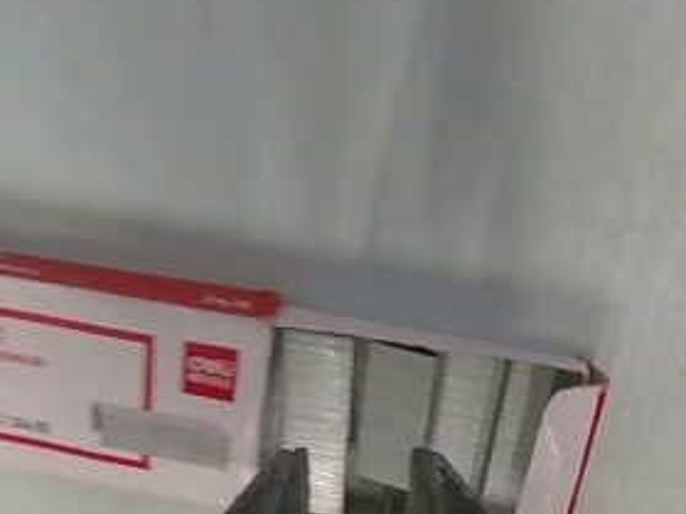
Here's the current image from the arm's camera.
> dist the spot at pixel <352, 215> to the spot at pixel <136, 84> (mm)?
42
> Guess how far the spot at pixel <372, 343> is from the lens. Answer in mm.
163
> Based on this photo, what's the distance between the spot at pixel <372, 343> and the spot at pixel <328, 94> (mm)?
41
